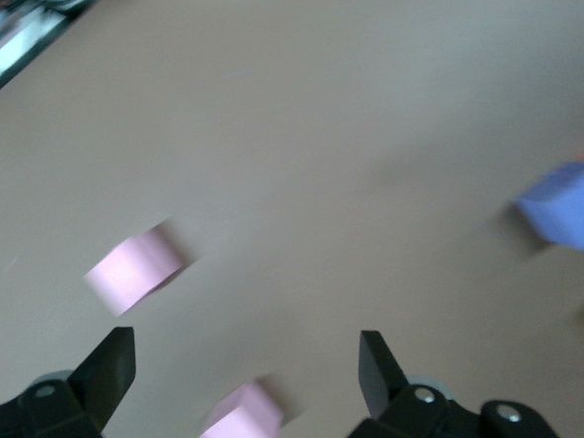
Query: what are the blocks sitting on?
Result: they're resting on a plain greyish surface.
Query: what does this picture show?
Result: a blurry view past a black gripper of some pink and blue blocks on a plain greyish surface.
Query: The pink block near (244, 413) closer than 50cm to the fingertips?
Result: yes
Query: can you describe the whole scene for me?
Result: a plain grey-beige surface has two pale pink blocks on the left and bottom and a blue block at the right edge. two black gripper fingers reach in from the bottom, and part of a dark-edged object shows in the top left corner. the picture is a bit blurry.
